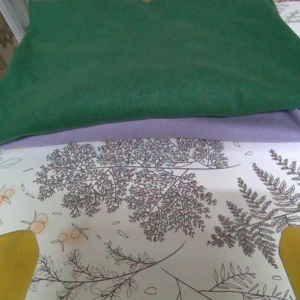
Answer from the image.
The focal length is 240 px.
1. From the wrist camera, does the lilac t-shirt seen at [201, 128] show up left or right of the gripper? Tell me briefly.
Right.
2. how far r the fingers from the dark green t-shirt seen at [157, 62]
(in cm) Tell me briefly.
The gap is 14.4 centimetres.
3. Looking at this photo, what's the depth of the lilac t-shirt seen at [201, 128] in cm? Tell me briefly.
I'd estimate 18.8 centimetres.
